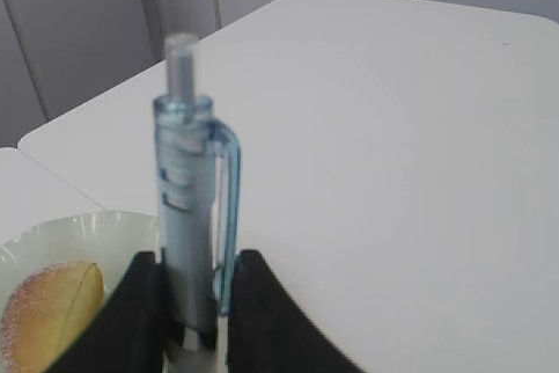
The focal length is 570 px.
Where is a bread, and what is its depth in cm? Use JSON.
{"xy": [51, 316], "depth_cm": 39.7}
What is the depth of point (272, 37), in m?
0.900
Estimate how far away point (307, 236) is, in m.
0.506
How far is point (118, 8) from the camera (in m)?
1.334
